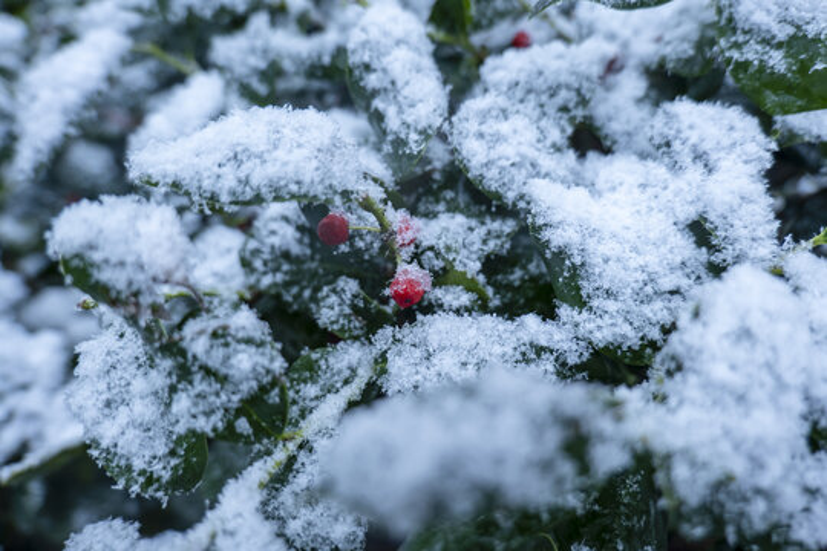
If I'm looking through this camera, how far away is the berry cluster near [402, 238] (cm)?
Approximately 16.6 centimeters.
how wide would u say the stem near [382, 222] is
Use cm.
Approximately 0.3 centimeters.
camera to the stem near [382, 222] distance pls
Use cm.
Approximately 16.2 centimeters.
